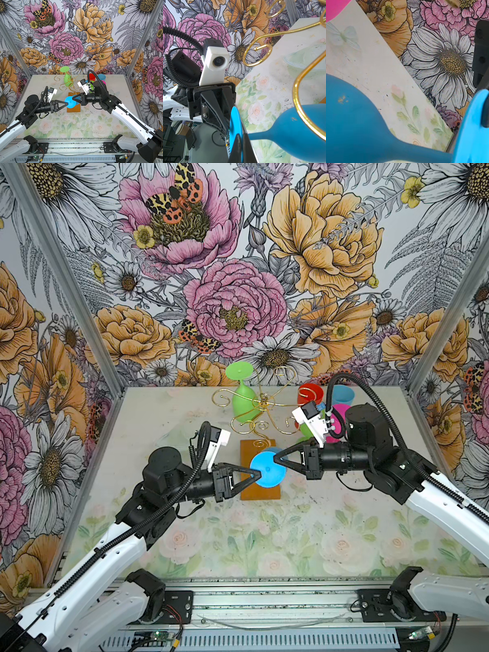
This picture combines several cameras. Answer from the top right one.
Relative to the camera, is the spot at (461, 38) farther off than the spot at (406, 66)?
No.
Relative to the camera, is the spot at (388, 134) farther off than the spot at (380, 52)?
No.
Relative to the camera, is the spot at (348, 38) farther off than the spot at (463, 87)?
No.
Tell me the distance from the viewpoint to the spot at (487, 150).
Roughly 4.8 inches.
